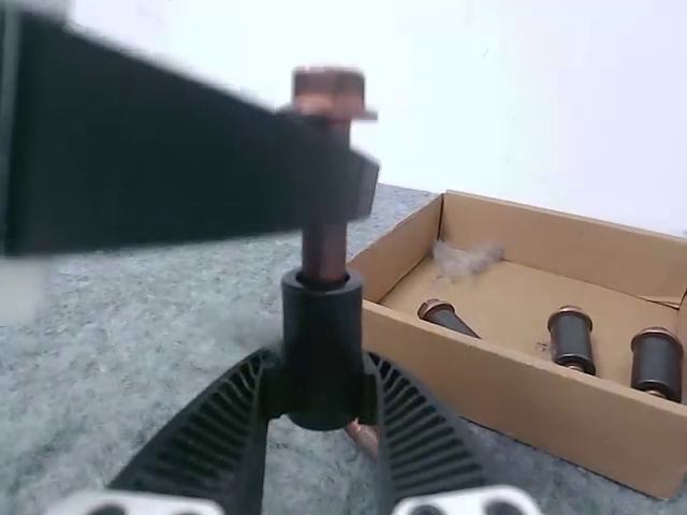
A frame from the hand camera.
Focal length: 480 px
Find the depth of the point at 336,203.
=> Maybe 98 mm.
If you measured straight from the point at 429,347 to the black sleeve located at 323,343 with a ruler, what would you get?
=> approx 98 mm
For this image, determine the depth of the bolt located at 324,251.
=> Around 105 mm.
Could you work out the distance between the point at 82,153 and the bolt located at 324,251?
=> Around 57 mm, point to point.
